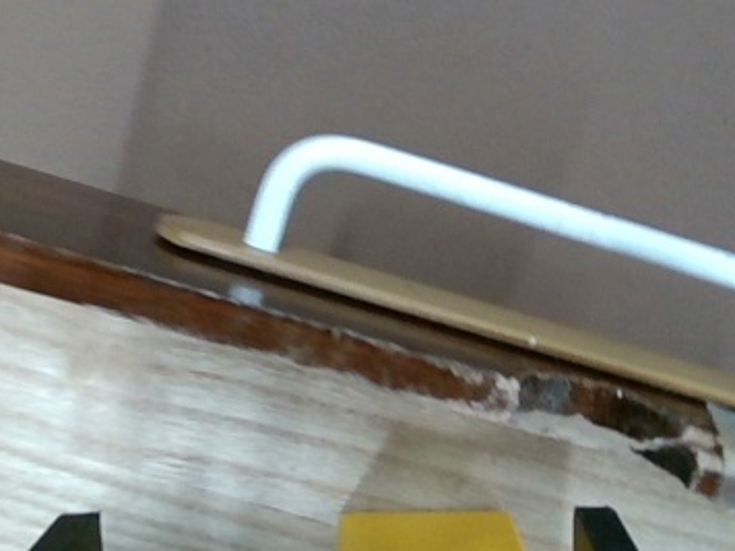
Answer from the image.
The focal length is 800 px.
**Question:** Depth estimate for the point at (471, 322), please. In m, please. Number only.
**Answer:** 0.182

**Question:** Can you tell if the point at (614, 401) is closer to the camera than the point at (347, 188)?
**Answer:** yes

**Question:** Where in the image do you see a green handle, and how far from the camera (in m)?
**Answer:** not in frame

**Question:** Which would the camera see as farther away: the point at (341, 13) or the white handle at (595, 230)?
**Answer:** point at (341, 13)

